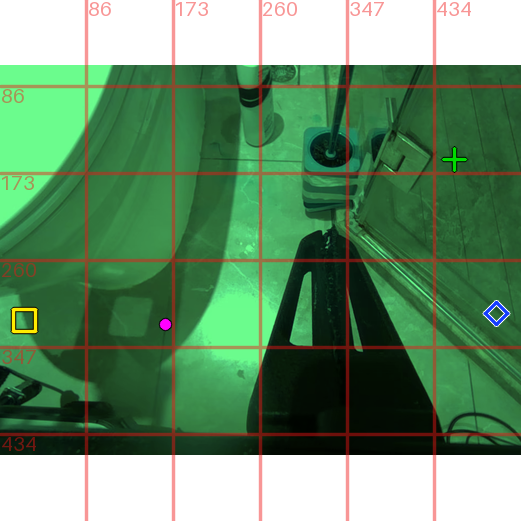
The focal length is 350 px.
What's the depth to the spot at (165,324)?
The distance between the camera and the spot at (165,324) comes out to 70.2 centimetres.
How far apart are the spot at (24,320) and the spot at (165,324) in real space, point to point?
A string stretched from the spot at (24,320) to the spot at (165,324) would measure 28.4 centimetres.
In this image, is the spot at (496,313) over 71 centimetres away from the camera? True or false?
false
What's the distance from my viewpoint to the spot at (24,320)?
From where the picture was taken, the spot at (24,320) is about 73.0 centimetres away.
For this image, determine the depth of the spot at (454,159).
The photo places the spot at (454,159) at a depth of 38.3 centimetres.
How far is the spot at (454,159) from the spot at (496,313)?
In the real scene, the spot at (454,159) and the spot at (496,313) are separated by 31.1 centimetres, point to point.
